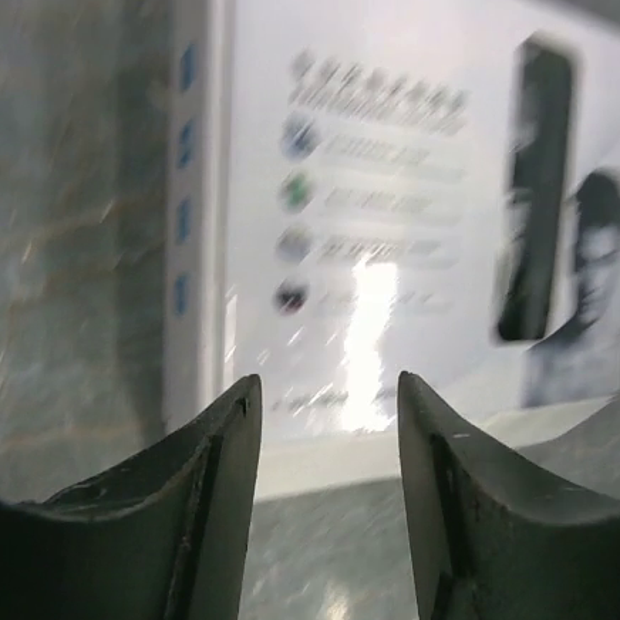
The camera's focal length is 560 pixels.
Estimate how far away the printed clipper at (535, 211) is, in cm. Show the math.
True size ≈ 14.6 cm
Endpoints: (524, 340), (550, 46)
Size in pixels = √((550 - 524)² + (340 - 46)²) = 295 px
Depth = focal length × true size / size in pixels = 560 × 14.6 / 295 = 27.7 cm
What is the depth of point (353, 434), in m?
0.242
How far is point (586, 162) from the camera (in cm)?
29.5
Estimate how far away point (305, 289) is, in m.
0.220
